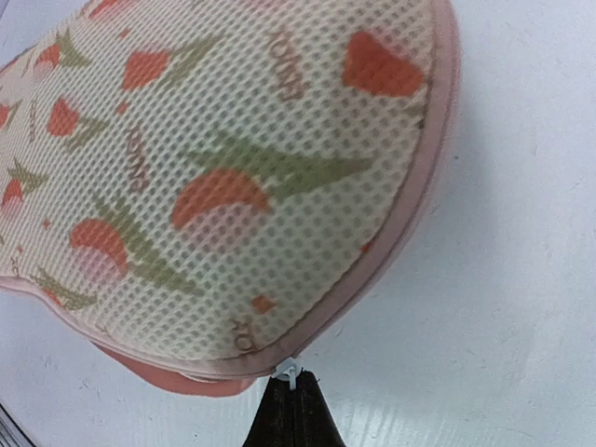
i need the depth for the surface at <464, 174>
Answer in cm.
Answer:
roughly 10.6 centimetres
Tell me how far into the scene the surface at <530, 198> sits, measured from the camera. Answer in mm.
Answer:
roughly 96 millimetres
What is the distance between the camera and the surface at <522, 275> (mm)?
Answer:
roughly 96 millimetres
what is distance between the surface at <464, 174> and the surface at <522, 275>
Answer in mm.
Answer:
roughly 44 millimetres
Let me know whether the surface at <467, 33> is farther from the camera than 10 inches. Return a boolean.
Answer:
false
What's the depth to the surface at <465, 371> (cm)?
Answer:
roughly 10.1 centimetres
